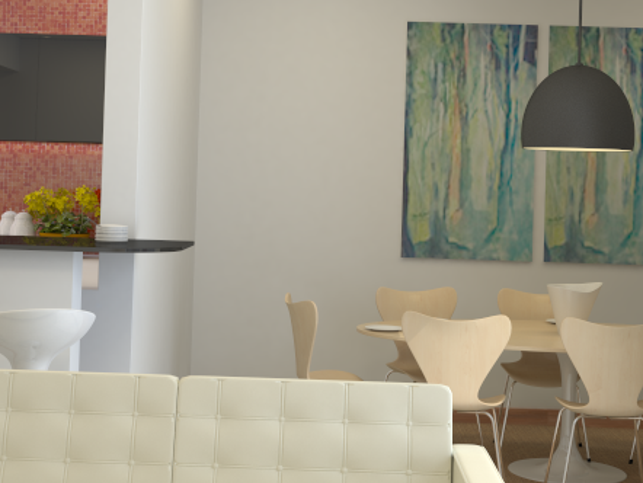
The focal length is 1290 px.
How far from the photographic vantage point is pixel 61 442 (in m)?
3.69

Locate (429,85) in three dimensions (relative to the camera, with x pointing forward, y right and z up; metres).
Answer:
(8.16, 0.69, 1.00)

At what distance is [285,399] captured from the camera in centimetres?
371

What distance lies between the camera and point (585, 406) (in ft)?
20.0

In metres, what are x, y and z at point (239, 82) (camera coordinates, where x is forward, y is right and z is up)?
(8.19, -0.53, 1.02)

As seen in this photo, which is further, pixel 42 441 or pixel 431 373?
pixel 431 373

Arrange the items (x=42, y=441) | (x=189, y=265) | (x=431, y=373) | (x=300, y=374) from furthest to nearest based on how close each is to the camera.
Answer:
(x=189, y=265), (x=300, y=374), (x=431, y=373), (x=42, y=441)

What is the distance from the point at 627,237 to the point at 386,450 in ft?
16.0

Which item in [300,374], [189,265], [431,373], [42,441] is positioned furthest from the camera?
[189,265]

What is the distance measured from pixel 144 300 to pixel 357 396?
259 centimetres

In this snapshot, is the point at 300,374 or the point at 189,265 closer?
the point at 300,374

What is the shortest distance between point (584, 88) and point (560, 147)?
0.33m

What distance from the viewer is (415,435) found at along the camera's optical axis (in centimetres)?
369

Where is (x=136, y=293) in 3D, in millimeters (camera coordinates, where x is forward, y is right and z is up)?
(5846, -838, -231)

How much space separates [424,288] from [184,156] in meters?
1.82

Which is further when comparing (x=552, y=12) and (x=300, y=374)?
(x=552, y=12)

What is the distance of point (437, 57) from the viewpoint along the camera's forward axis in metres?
8.15

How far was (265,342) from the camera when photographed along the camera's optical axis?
27.1 feet

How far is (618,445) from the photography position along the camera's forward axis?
7.69m

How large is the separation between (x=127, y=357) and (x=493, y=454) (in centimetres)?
249

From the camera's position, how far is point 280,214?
8.23 metres

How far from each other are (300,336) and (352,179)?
184cm

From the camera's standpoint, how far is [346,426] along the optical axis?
3.70m
